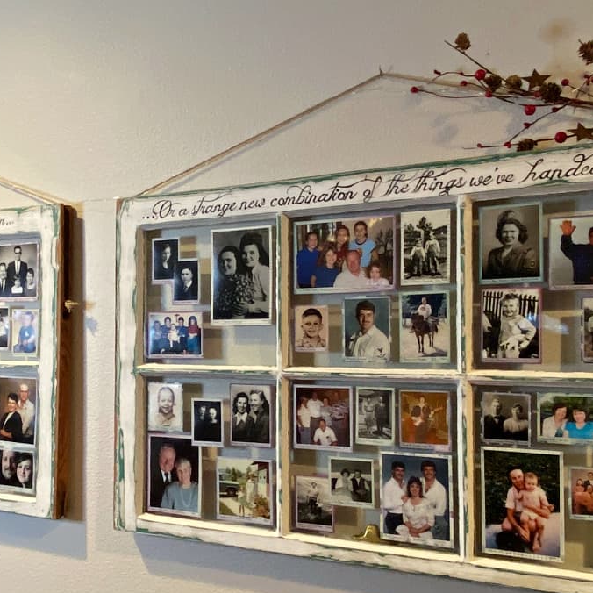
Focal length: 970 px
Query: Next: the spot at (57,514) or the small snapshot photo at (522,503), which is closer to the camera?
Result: the small snapshot photo at (522,503)
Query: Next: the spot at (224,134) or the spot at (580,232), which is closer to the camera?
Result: the spot at (580,232)
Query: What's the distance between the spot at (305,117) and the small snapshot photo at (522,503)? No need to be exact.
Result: approx. 2 ft
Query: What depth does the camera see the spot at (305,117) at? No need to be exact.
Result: approx. 5 ft
